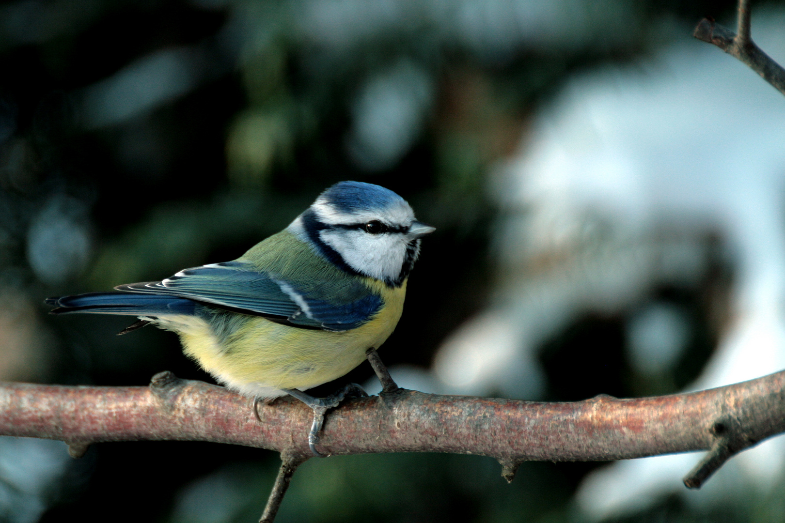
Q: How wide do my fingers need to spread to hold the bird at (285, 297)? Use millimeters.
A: Around 64 millimetres.
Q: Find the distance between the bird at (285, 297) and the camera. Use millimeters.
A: Around 269 millimetres.
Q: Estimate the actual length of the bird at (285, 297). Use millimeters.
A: Around 112 millimetres.
